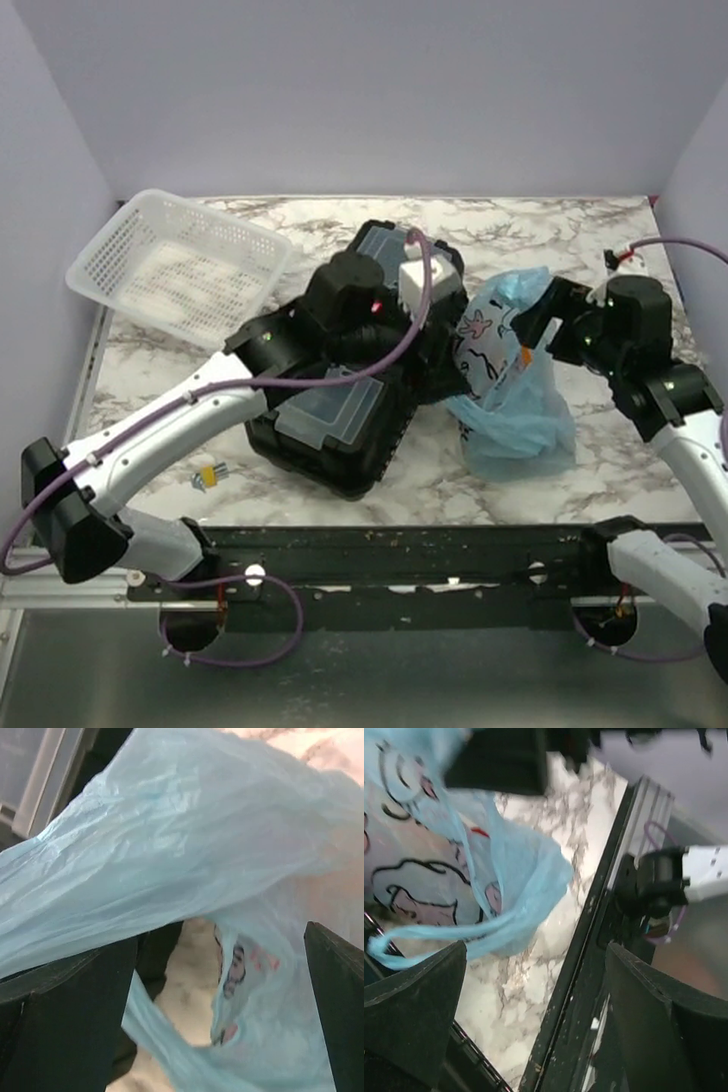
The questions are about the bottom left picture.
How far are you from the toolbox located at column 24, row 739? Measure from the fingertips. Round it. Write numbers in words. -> Twenty-three centimetres
